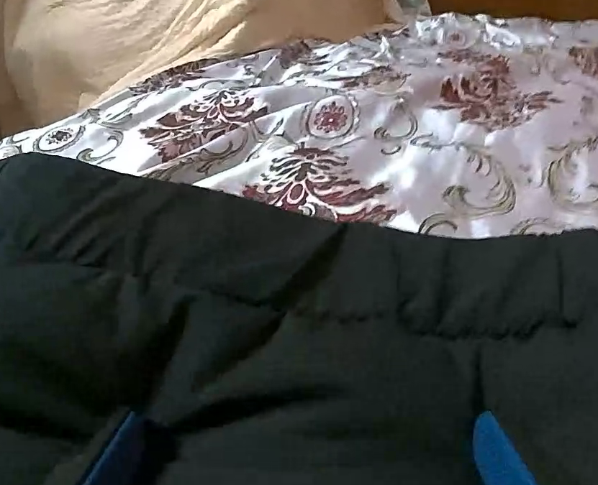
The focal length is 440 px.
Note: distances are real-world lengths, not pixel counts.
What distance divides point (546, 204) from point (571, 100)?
25.9 cm

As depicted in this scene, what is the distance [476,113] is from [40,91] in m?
1.007

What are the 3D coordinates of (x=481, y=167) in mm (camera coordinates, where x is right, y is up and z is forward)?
(152, 66, 346)

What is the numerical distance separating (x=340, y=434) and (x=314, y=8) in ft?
3.677

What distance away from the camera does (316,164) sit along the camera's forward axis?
38.6 centimetres

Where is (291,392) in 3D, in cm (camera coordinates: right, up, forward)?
(-0.2, -4.3, 12.3)

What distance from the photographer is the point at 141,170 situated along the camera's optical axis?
0.437 meters

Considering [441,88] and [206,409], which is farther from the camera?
[441,88]

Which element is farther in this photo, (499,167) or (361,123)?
(361,123)

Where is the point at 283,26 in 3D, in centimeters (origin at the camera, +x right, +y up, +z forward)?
(-3.8, 51.2, 95.4)

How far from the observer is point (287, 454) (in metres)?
0.109

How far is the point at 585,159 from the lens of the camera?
336 millimetres

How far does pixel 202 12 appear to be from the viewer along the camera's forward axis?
896 millimetres

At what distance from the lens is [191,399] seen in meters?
0.123

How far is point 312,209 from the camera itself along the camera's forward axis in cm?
33.3

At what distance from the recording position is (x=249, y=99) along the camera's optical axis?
539 millimetres

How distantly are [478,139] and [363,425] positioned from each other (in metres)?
0.348

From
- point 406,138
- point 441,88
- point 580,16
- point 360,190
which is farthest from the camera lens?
point 580,16

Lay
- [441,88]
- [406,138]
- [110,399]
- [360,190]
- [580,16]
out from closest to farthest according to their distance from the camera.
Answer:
1. [110,399]
2. [360,190]
3. [406,138]
4. [441,88]
5. [580,16]

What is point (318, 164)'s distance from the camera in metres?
0.386

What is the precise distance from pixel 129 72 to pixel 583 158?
905 millimetres

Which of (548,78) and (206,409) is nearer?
(206,409)

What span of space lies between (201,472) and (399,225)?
225 millimetres
